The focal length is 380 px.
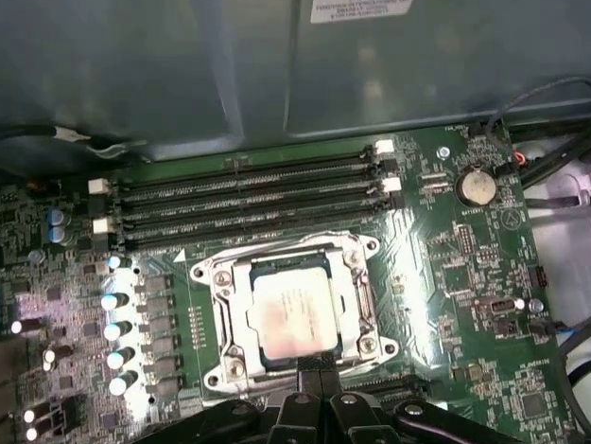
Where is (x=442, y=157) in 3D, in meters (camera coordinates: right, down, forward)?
(0.085, -0.037, 0.217)

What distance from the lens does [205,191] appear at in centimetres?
20.3

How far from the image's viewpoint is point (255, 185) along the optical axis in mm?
205

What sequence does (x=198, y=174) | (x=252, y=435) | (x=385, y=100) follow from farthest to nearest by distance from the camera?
(x=198, y=174) > (x=385, y=100) > (x=252, y=435)

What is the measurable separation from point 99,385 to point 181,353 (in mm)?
43

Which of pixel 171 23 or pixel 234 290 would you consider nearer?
pixel 171 23

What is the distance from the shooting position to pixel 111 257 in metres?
0.189

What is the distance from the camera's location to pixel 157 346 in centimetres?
18.6

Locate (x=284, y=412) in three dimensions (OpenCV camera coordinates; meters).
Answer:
(-0.003, 0.052, 0.103)

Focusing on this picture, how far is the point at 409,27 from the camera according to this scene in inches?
4.80

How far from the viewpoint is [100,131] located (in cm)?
16.7

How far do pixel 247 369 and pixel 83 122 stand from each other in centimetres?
13.6

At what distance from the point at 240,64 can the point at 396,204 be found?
4.16 inches

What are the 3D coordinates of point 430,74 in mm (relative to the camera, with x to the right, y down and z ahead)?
(57, -62, 157)

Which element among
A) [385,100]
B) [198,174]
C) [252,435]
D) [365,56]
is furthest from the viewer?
[198,174]

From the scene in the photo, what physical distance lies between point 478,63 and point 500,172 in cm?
8.2

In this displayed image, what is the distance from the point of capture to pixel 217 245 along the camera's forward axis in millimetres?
202

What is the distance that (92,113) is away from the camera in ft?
0.490

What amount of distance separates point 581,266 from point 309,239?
0.172 meters

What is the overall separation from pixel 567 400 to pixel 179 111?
0.246m

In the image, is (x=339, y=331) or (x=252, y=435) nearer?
(x=252, y=435)

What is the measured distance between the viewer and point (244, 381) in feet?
0.627

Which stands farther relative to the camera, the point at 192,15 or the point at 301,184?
the point at 301,184
